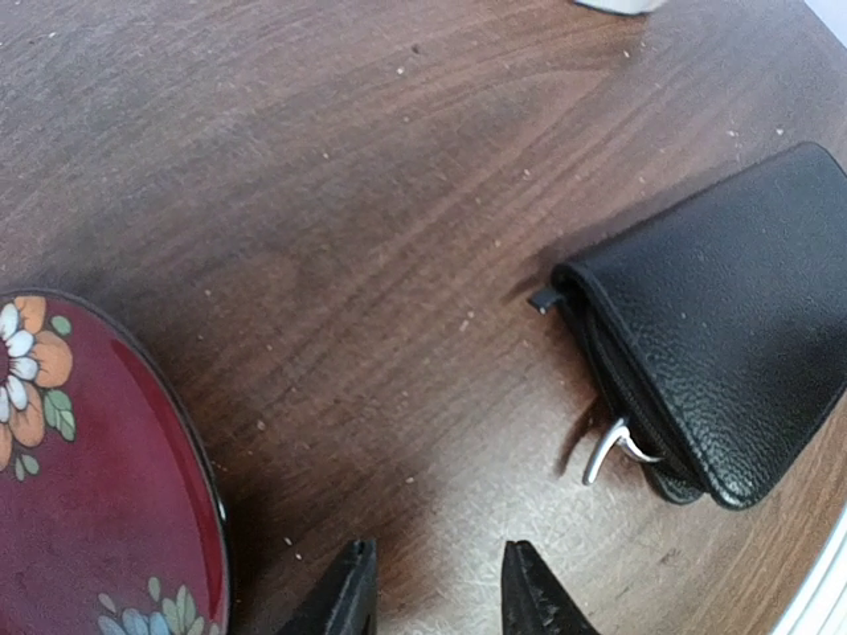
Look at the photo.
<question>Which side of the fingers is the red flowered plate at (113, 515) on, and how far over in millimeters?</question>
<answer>104 millimeters left</answer>
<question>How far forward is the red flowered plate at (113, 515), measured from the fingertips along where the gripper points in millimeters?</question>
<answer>11 millimeters</answer>
